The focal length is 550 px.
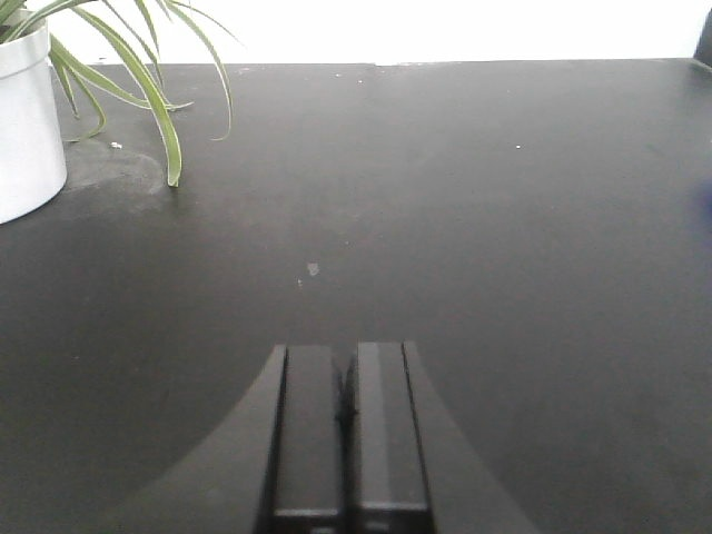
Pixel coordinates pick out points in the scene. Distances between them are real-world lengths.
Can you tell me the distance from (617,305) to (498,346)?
3.50 inches

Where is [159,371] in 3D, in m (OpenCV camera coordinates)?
(-0.102, 0.071, 0.304)

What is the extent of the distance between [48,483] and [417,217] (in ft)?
0.971

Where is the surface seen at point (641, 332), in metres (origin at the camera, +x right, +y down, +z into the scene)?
(0.175, 0.052, 0.324)

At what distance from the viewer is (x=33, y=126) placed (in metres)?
0.420

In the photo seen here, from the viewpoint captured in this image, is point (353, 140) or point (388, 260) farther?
point (353, 140)

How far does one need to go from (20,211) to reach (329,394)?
0.422 m

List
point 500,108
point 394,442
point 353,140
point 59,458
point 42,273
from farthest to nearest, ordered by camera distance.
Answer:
point 500,108, point 353,140, point 42,273, point 59,458, point 394,442

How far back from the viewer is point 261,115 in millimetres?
613

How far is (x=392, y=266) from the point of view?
0.381 meters

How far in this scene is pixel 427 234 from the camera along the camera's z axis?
0.413 meters

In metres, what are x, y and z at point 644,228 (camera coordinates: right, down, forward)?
(0.226, -0.011, 0.414)

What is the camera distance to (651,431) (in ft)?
0.878

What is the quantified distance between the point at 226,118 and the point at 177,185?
156 mm

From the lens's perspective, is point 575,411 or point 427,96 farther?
point 427,96

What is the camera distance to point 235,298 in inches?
13.95

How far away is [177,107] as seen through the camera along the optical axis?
2.068 feet

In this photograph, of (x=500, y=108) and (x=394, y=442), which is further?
(x=500, y=108)

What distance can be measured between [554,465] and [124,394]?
21.7cm

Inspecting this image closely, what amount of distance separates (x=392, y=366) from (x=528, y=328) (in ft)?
0.803

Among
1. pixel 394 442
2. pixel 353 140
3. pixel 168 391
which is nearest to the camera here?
pixel 394 442

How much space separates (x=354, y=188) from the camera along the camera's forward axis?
473mm

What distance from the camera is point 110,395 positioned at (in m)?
0.290
